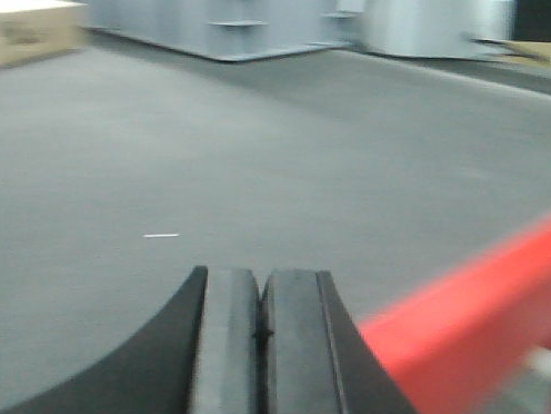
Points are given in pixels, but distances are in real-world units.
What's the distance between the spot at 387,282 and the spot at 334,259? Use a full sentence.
Between the spot at 387,282 and the spot at 334,259, the distance is 0.042 metres.
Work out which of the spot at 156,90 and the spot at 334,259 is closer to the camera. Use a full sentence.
When the spot at 156,90 and the spot at 334,259 are compared by distance to the camera, the closer is the spot at 334,259.
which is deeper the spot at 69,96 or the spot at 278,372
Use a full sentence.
As for the spot at 69,96 and the spot at 278,372, the farther away is the spot at 69,96.
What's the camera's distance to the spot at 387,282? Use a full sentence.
Measured from the camera, the spot at 387,282 is 0.388 metres away.
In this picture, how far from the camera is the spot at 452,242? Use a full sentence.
From where the picture was taken, the spot at 452,242 is about 0.452 metres away.
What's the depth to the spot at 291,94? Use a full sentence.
The spot at 291,94 has a depth from the camera of 0.842 metres.
